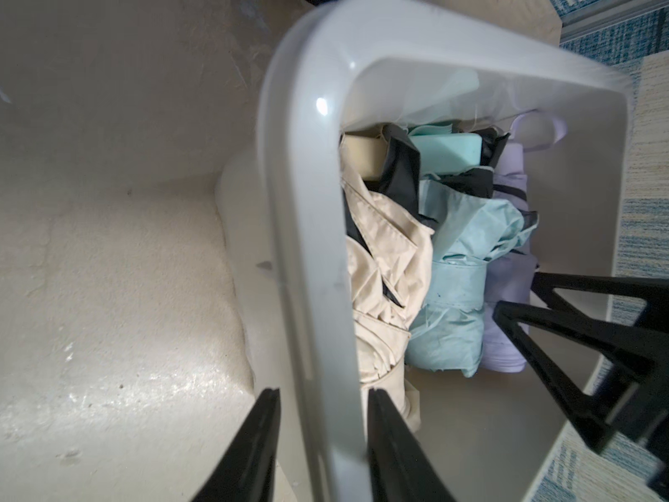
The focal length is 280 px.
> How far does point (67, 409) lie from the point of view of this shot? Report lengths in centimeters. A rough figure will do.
14 cm, roughly.
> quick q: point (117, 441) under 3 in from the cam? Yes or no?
no
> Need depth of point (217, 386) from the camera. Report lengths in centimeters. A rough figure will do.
19 cm from the camera.
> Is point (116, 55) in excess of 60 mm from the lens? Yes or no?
yes
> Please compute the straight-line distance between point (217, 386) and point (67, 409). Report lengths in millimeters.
Best guess: 76 mm.
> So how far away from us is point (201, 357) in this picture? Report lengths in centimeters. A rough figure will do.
Its depth is about 18 cm.
